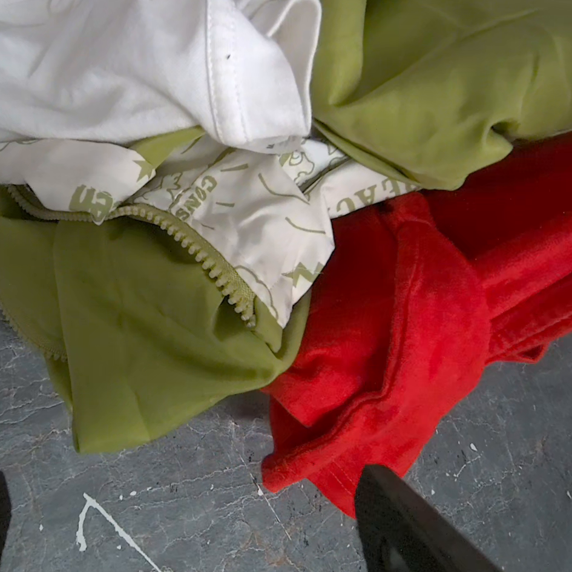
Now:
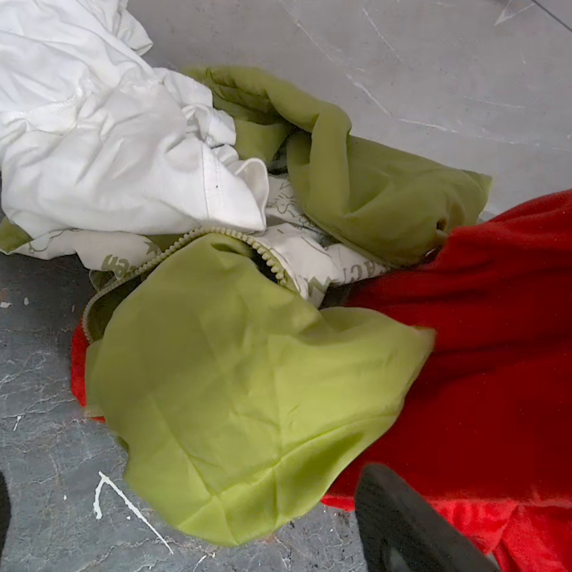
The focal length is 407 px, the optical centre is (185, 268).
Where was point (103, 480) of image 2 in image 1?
[88, 504]
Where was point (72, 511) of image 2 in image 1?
[50, 544]
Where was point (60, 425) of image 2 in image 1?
[36, 437]
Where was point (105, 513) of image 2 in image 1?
[90, 544]
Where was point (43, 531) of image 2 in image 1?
[13, 571]
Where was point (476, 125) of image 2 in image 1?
hidden
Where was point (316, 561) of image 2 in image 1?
out of view
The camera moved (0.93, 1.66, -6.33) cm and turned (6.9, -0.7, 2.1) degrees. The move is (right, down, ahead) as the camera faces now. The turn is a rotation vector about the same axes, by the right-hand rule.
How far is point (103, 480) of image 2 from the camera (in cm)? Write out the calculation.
Same point in image 1: (88, 504)
Lens distortion: small, but non-square pixels can throw off triangulation
Depth: about 27.2 cm
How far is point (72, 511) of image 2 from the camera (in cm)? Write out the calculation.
Same point in image 1: (50, 544)
Lens distortion: small, but non-square pixels can throw off triangulation
Depth: about 25.7 cm
